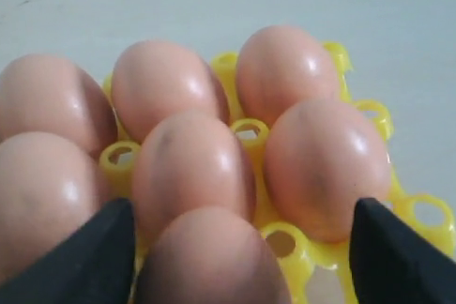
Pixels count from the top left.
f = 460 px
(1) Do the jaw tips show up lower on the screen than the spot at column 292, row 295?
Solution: No.
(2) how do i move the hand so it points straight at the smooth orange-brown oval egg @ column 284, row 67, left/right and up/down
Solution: It needs 1.5cm right and 2.5cm up.
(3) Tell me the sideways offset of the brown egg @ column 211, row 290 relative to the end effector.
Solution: 0.8cm left, roughly.
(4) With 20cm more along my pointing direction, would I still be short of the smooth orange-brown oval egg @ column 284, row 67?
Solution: No
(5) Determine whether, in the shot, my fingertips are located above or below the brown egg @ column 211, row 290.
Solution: The fingertips appear above the brown egg @ column 211, row 290 in the shot.
